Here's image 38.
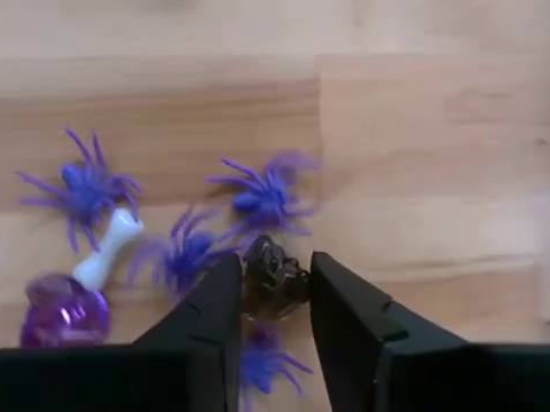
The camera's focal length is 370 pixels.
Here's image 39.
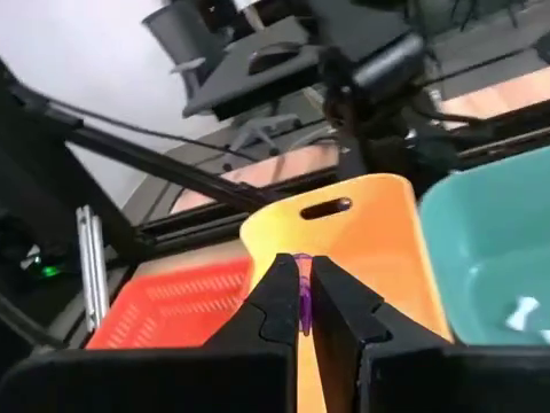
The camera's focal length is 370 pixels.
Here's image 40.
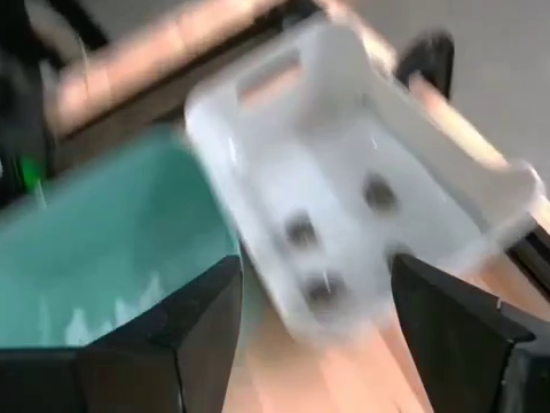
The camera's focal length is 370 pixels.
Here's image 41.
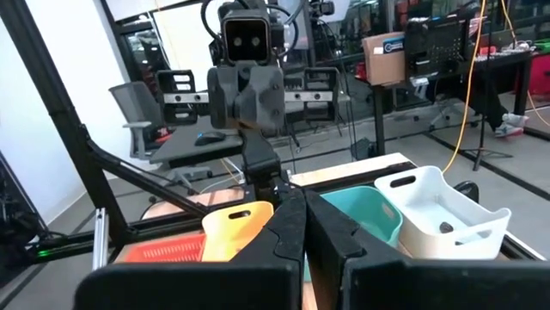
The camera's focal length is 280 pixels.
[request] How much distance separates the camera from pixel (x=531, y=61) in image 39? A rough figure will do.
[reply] 205 cm
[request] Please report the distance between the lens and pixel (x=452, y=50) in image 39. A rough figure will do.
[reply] 261 cm
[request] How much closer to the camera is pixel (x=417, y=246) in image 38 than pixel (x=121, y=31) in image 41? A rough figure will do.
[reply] 302 cm
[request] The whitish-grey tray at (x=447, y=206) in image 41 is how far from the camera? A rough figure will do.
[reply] 54 cm
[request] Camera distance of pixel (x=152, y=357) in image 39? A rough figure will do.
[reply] 3 cm
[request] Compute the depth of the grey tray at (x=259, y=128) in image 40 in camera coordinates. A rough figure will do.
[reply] 30 cm
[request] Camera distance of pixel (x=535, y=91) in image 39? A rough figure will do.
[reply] 42 cm
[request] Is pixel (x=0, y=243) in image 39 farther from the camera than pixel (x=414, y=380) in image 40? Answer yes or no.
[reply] yes
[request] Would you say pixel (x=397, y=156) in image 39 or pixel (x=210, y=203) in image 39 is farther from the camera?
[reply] pixel (x=210, y=203) in image 39
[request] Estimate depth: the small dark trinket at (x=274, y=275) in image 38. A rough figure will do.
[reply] 11 cm
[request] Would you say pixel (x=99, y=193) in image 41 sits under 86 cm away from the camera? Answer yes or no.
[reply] yes
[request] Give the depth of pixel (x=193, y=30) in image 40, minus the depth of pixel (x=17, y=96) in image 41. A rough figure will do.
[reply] -189 cm
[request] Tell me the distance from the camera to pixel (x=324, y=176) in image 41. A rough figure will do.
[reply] 78 cm
